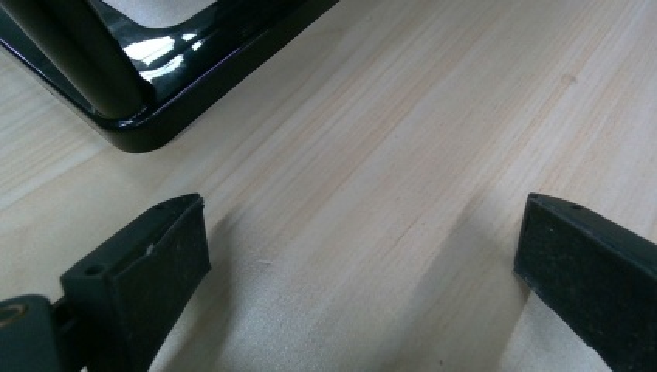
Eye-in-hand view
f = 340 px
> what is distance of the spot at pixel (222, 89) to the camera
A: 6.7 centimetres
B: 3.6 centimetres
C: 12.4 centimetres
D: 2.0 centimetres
C
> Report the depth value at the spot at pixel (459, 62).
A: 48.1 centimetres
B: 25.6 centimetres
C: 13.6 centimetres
C
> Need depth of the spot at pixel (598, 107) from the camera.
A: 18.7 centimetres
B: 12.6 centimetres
B
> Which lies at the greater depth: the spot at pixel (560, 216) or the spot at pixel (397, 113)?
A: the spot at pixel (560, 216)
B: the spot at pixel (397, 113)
B
